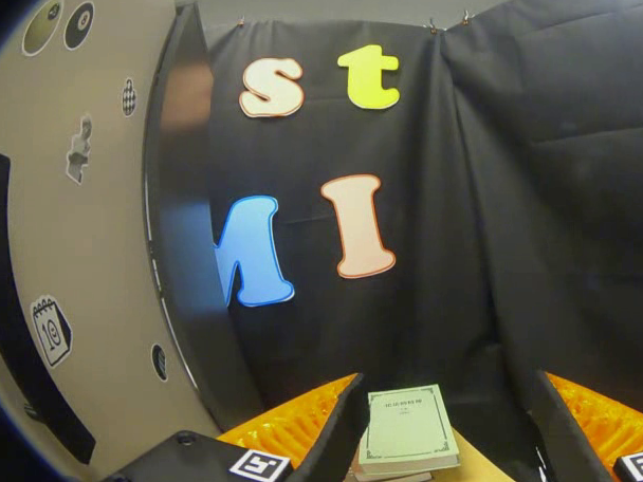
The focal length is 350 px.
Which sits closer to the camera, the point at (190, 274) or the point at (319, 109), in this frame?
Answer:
The point at (190, 274)
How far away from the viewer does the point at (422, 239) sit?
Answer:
88.3 cm
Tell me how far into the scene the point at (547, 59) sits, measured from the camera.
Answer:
56.1 cm
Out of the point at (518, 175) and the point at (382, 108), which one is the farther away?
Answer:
The point at (382, 108)
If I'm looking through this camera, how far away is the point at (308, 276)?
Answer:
87.5 cm
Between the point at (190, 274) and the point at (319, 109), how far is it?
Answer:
66.0 cm
